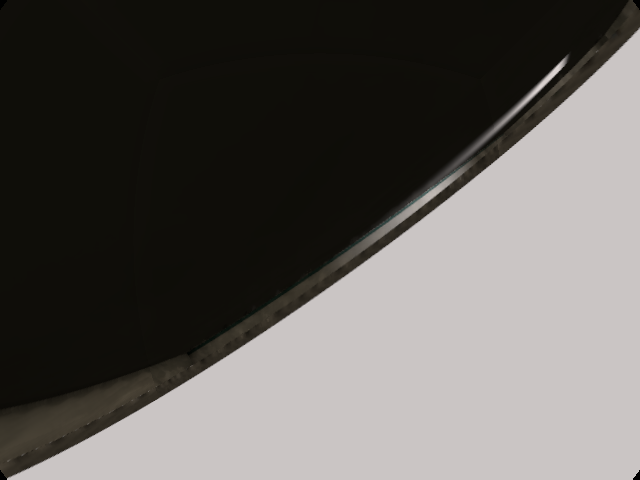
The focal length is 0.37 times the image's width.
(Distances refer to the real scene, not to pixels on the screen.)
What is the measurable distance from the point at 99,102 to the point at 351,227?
706 mm

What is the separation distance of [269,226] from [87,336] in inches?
9.57

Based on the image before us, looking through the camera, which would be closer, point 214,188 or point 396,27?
point 396,27

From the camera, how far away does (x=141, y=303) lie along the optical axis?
18.7cm

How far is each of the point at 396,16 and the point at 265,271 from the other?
17.88 inches

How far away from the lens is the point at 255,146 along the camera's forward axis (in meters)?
0.121

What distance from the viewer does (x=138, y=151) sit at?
70mm

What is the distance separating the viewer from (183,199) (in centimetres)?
11.7

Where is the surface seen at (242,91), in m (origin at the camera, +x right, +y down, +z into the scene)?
(-0.032, -0.061, 0.081)

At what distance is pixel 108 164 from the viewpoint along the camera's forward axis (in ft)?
0.205

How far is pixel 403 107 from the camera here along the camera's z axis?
0.600 feet

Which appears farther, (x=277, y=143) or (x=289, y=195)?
(x=289, y=195)

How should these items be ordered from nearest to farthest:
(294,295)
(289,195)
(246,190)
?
(246,190)
(289,195)
(294,295)

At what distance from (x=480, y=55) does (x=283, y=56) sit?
0.742 feet

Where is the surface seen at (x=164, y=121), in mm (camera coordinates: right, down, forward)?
(-58, -44, 68)

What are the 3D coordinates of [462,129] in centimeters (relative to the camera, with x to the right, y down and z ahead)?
(33.1, -25.7, 44.2)

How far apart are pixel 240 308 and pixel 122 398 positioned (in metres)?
0.522

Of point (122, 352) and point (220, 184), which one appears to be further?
point (122, 352)

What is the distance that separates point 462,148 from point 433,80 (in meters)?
0.821

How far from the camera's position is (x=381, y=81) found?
0.129 meters

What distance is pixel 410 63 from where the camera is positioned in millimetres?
123

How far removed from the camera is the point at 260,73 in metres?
0.078

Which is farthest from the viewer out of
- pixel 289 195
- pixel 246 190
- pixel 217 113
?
pixel 289 195
